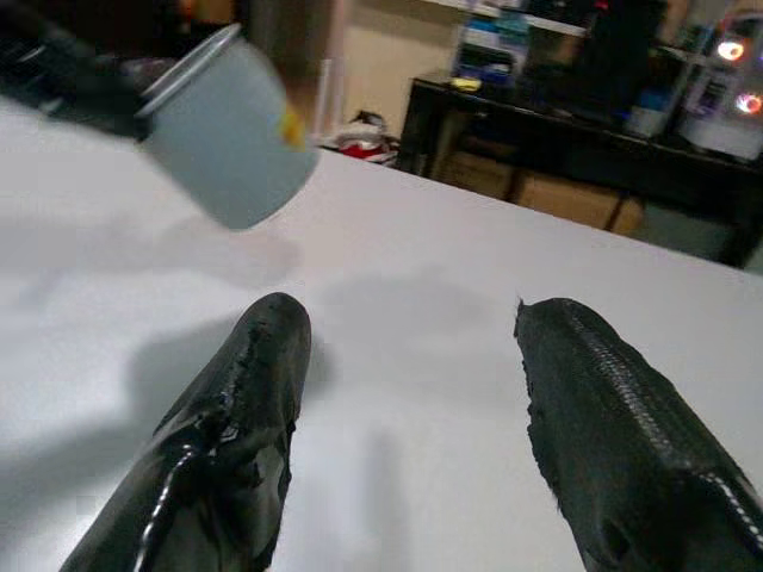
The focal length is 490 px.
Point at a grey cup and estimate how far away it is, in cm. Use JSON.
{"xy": [228, 128], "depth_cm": 24.1}
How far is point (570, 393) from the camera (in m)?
0.075
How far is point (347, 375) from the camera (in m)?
0.282
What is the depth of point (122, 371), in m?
0.256
